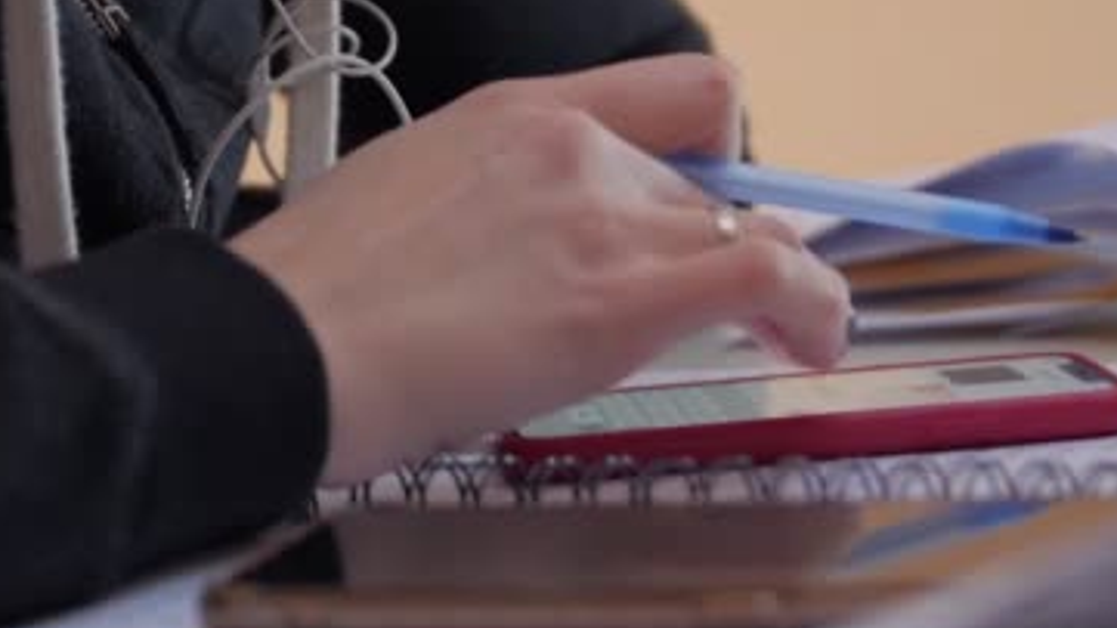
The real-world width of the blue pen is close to 0.009 m.
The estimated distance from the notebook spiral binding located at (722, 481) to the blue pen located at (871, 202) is 0.110 m.
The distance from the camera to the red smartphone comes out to 0.675 m.
